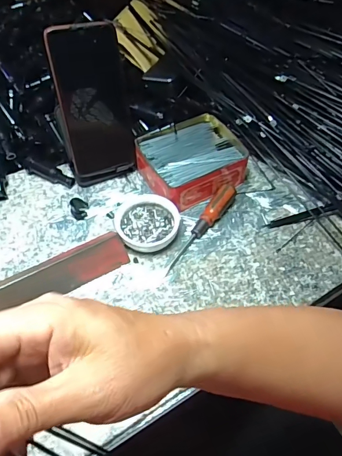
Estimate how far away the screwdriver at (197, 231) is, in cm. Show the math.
Edges: (232, 185), (166, 275)
True size across the view ~ 13.2 cm
Size in pixels = sqrt((232 - 166)**2 + (275 - 185)**2) = 112 px
Focal length ~ 400 px
Depth = focal length * true size / size in pixels = 400 * 13.2 / 112 = 47.1 cm
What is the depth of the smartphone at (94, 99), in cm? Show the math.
Edges: (77, 23), (106, 173)
True size across the view ~ 18.0 cm
Size in pixels = sqrt((106 - 77)**2 + (173 - 23)**2) = 153 px
Depth = focal length * true size / size in pixels = 400 * 18.0 / 153 = 47.1 cm
